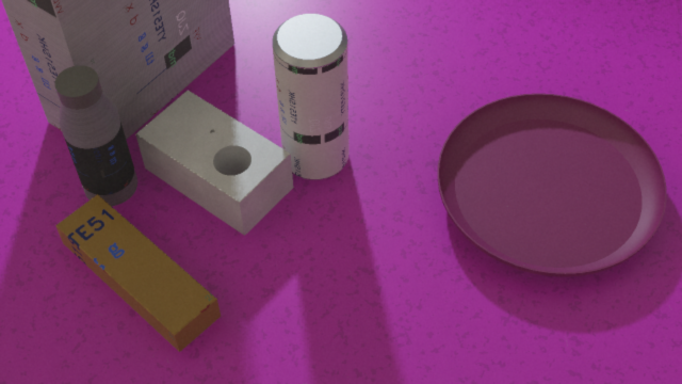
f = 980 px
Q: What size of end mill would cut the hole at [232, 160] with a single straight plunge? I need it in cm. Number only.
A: 3
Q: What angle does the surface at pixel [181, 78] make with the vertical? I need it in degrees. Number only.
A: 0
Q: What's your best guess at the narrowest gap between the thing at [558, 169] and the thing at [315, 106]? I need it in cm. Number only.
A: 7
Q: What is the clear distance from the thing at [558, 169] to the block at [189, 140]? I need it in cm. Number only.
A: 11
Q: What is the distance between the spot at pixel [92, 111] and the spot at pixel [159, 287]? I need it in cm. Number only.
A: 13
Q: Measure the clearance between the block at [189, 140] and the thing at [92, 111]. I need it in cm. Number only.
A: 1
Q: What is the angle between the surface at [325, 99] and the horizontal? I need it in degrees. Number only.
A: 90
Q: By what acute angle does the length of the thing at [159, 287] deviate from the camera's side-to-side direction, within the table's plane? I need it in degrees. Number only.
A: 43
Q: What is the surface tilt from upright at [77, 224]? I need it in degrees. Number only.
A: 90
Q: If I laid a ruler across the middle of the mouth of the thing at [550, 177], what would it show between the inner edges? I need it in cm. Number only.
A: 17
